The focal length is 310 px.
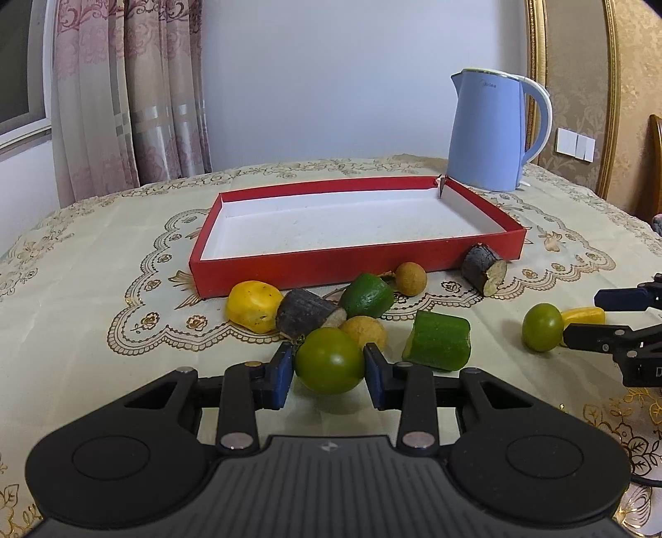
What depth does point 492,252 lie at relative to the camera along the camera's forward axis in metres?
0.237

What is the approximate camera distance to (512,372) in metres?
0.171

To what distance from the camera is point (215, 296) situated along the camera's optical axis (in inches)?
9.50

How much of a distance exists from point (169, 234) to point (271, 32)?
1068mm

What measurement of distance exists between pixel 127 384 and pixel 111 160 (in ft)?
2.585

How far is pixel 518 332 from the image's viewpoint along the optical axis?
0.665 feet

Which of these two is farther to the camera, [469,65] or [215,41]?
[215,41]

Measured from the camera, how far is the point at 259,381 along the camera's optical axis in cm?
10.0

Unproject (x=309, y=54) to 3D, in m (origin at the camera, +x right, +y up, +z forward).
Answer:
(-0.075, 0.840, 0.959)

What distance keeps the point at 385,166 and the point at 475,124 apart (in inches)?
8.15

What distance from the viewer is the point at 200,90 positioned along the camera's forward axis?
41.19 inches

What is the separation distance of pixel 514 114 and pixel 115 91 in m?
0.982

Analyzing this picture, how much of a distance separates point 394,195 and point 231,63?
1089 mm

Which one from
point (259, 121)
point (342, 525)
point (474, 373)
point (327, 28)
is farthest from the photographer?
point (259, 121)

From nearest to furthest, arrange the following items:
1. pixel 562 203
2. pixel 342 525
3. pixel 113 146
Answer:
pixel 342 525, pixel 562 203, pixel 113 146

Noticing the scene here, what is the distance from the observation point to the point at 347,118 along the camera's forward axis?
1.078 metres

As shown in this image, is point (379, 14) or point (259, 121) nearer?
point (379, 14)

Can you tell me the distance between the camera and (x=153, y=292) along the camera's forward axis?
0.249m

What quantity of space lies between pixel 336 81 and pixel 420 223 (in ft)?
3.062

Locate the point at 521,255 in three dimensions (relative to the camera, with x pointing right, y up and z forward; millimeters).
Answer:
(216, 21, 299)

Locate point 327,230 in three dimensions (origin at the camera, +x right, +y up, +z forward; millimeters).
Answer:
(-2, 49, 338)

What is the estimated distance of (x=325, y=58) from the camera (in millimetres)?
960

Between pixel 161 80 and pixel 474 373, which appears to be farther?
pixel 161 80
